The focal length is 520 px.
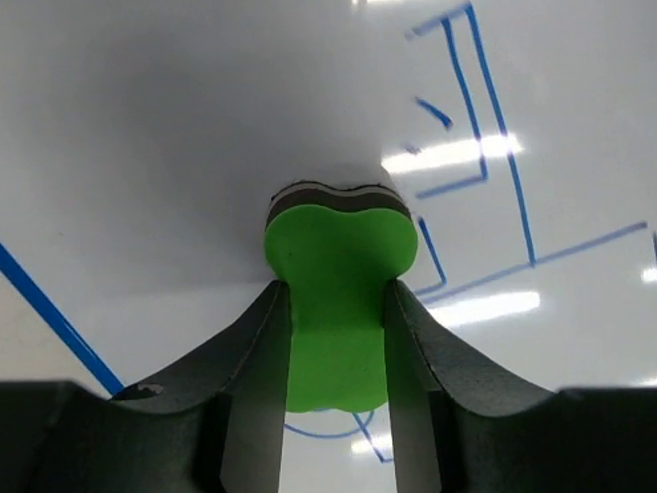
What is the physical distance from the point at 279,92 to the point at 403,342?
0.228 feet

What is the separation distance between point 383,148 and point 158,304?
0.083 m

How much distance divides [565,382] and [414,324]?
0.380ft

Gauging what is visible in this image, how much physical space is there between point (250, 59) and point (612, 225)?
0.381 ft

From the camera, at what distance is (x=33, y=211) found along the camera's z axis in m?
0.143

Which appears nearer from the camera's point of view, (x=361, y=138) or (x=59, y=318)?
(x=361, y=138)

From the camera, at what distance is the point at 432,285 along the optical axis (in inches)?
6.43

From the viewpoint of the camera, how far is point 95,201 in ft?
0.468

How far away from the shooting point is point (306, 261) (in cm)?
13.9

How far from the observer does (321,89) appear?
0.426ft

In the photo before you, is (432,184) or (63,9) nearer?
(63,9)

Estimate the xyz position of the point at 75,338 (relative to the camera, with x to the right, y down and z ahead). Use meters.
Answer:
(-0.080, 0.029, 0.167)

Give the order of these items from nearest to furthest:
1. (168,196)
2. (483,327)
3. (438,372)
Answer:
(438,372), (168,196), (483,327)

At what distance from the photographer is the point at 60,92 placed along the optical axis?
127mm

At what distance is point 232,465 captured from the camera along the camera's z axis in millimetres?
67

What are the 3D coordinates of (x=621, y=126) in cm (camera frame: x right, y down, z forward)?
(8.0, -3.3, 13.9)

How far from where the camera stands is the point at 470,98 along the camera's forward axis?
0.435 ft

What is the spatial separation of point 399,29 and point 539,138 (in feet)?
0.161

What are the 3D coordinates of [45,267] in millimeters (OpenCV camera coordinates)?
(-82, 6, 153)

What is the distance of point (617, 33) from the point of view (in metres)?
0.126

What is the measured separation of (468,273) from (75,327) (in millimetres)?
124

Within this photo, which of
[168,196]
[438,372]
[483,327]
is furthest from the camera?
[483,327]

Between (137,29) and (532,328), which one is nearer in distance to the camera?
(137,29)
